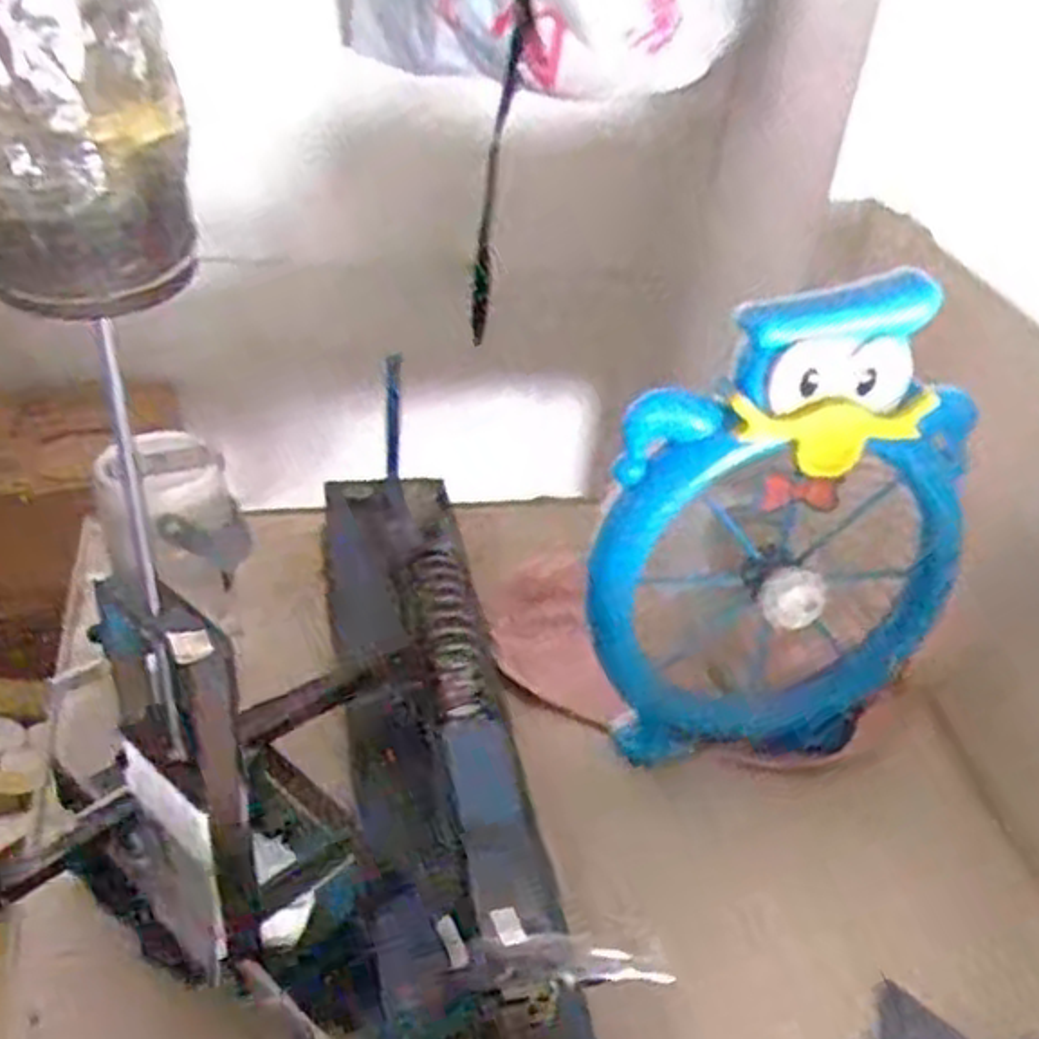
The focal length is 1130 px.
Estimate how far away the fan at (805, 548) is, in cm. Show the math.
Edge pixels: (780, 297), (780, 757)
Real size ≈ 27.8 cm
Size in pixels = 757 - 297 = 460 px
Distance from the camera = focal length × real size / size in pixels = 1130 × 27.8 / 460 = 68.3 cm
